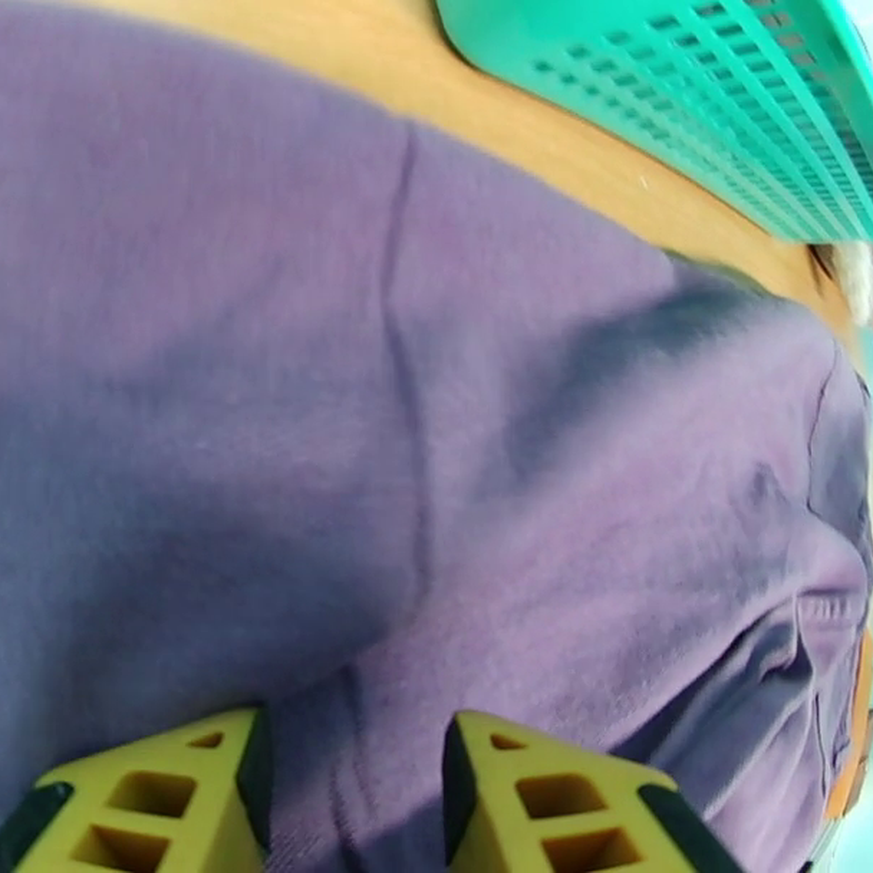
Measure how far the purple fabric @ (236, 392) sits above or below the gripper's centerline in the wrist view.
up: 47 mm
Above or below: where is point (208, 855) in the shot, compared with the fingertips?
below
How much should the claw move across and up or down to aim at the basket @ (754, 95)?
right: 120 mm, up: 119 mm
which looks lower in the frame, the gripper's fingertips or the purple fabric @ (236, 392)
the gripper's fingertips
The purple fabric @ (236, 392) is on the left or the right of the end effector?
left
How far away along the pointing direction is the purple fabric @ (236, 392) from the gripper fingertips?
32 mm
